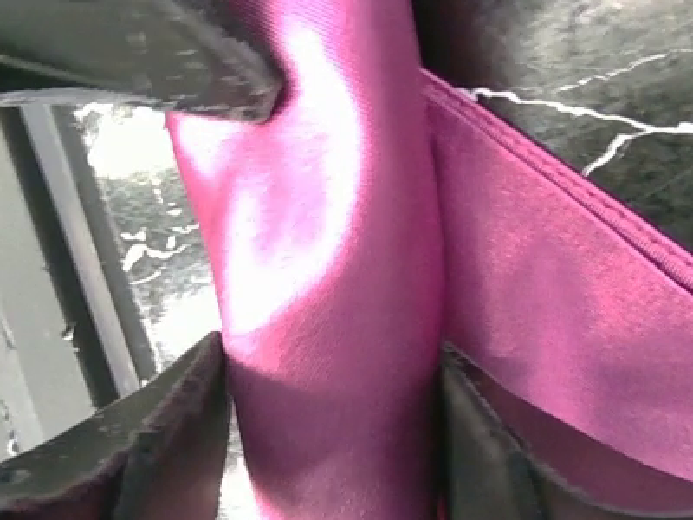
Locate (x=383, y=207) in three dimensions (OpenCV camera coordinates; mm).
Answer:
(6, -9, 118)

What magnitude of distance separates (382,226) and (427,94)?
34 mm

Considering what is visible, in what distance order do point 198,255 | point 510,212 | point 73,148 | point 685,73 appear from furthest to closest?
point 73,148 → point 198,255 → point 510,212 → point 685,73

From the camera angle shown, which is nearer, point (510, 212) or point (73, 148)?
point (510, 212)

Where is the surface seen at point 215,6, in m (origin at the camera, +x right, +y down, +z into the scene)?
(-0.019, -0.037, 0.099)

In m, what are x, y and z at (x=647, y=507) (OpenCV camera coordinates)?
(0.028, 0.023, 0.062)

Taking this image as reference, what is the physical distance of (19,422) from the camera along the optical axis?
274 mm

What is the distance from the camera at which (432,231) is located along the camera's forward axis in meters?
0.128

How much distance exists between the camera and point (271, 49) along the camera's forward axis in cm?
11.8

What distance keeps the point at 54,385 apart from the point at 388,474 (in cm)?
17.5

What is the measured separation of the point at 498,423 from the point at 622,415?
0.047 m

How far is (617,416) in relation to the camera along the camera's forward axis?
5.12 inches

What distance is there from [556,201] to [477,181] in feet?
0.053

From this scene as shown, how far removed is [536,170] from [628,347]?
37 millimetres

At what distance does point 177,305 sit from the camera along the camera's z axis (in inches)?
7.96

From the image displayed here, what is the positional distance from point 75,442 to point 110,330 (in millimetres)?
167

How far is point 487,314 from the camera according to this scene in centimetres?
14.0

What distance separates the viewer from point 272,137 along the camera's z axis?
0.398ft

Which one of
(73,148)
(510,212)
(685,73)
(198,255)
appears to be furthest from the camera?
(73,148)

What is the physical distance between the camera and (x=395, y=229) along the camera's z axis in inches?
4.73

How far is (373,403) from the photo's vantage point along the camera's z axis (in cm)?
12.3

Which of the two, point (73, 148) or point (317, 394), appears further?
point (73, 148)
